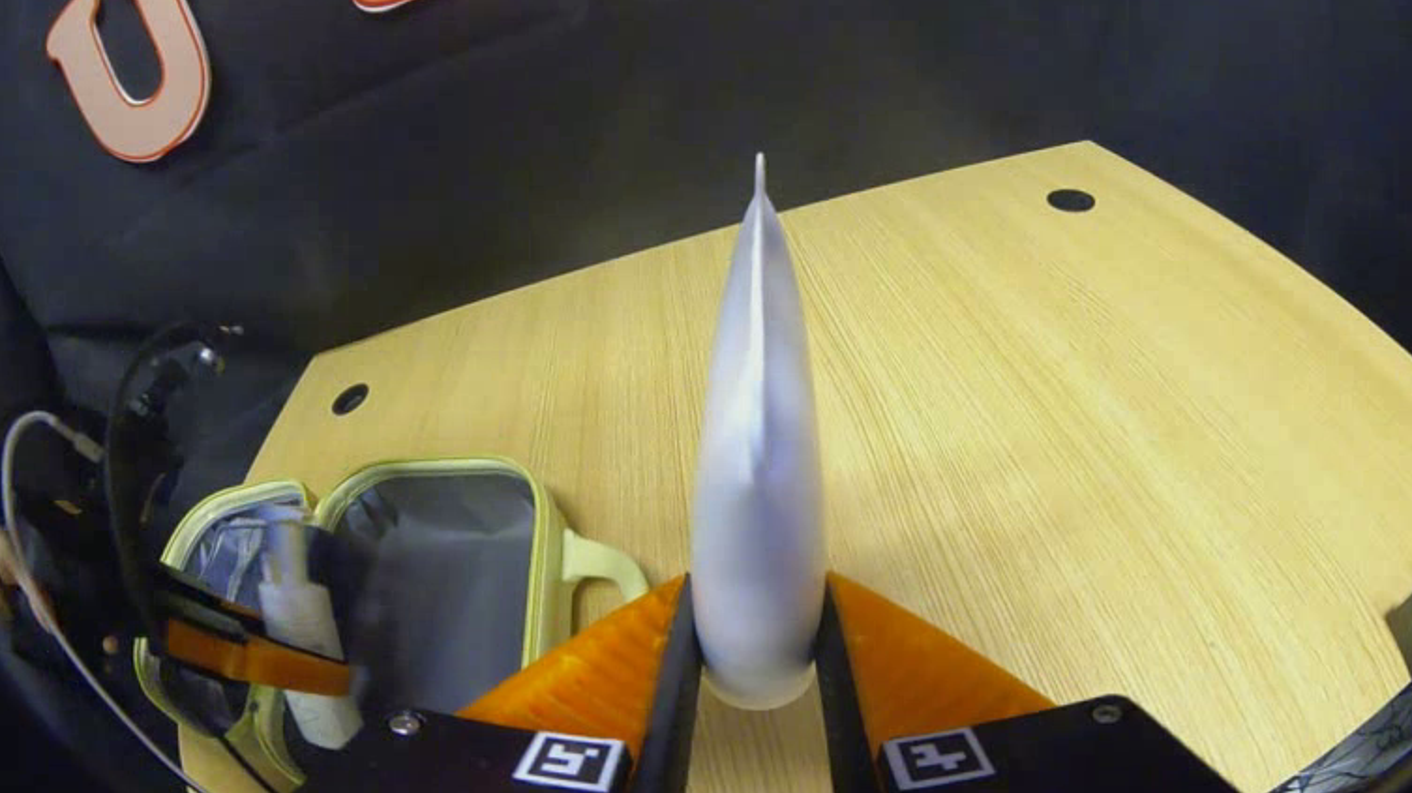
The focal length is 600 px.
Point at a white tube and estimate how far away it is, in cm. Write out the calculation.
Location: (760, 561)
Edge pixels: (704, 431), (816, 431)
Apparent size = 816 - 704 = 112 px
Actual size ≈ 2.1 cm
Depth = focal length · actual size / apparent size = 600 · 2.1 / 112 = 11.2 cm
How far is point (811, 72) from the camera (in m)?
0.546
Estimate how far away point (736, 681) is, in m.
0.110
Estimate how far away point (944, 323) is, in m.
0.491
